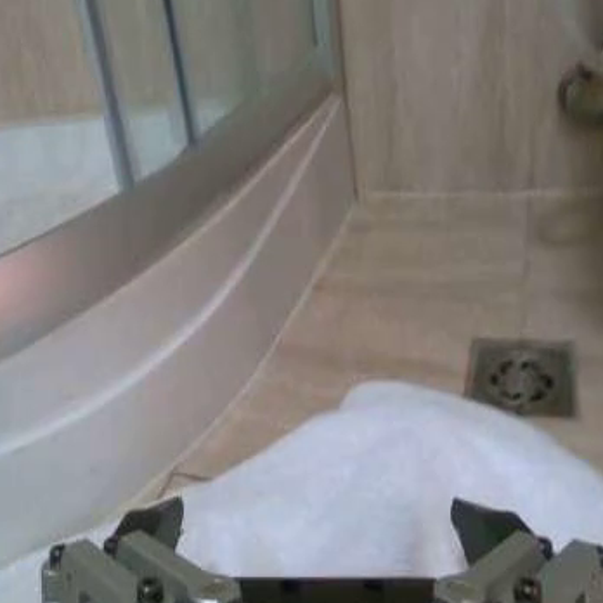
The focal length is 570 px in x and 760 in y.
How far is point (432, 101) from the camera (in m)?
0.857
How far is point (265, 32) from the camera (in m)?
0.873
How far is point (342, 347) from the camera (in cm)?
68.0
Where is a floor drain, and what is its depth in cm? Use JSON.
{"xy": [522, 375], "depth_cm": 59.4}
